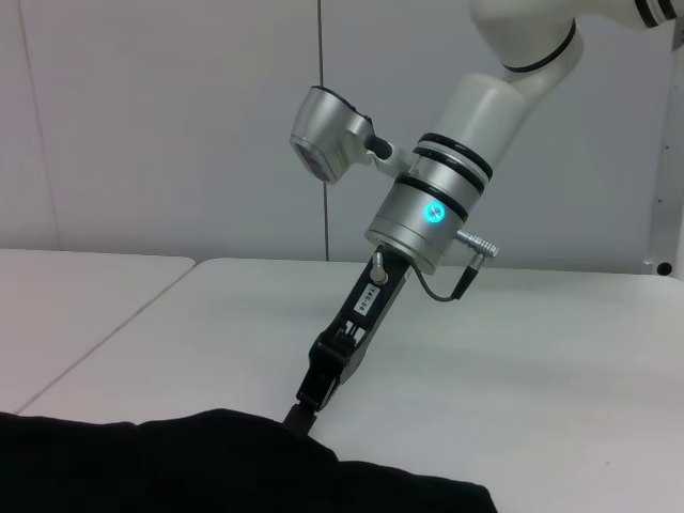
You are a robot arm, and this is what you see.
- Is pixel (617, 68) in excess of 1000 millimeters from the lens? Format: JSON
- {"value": false}
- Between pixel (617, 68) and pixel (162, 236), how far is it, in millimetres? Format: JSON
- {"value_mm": 582}
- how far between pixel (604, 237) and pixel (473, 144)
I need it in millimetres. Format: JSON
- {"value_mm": 412}
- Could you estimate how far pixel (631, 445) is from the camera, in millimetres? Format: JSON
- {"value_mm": 448}
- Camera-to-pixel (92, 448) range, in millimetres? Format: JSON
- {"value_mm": 444}
